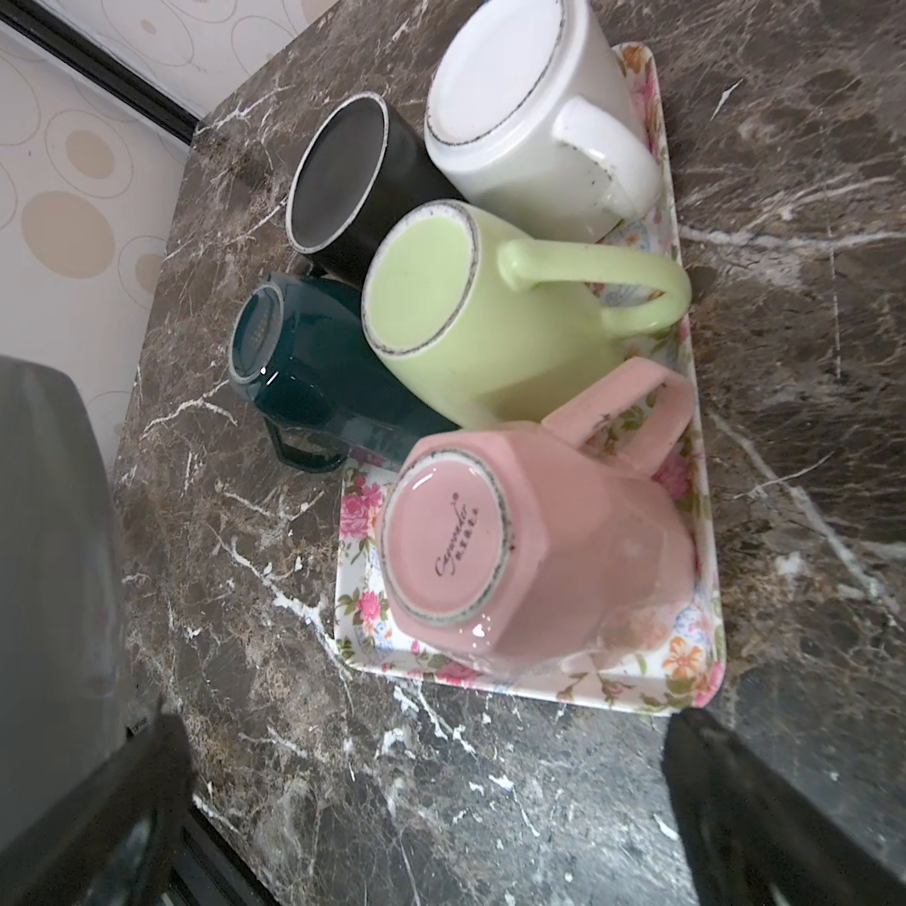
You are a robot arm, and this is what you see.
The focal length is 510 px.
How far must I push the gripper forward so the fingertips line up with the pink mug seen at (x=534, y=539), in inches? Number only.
1.7
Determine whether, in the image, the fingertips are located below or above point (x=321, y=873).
above
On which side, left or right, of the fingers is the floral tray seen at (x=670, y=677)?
right
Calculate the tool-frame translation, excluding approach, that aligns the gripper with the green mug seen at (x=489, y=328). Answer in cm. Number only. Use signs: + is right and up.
[1.9, 4.5]
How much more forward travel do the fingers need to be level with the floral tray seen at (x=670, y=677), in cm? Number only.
7.8
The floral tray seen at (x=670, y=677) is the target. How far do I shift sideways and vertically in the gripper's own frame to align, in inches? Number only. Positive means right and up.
[3.7, -2.9]
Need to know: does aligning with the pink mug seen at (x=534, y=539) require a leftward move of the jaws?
no
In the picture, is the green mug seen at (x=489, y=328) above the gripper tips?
yes
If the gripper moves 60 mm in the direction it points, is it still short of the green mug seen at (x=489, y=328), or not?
yes
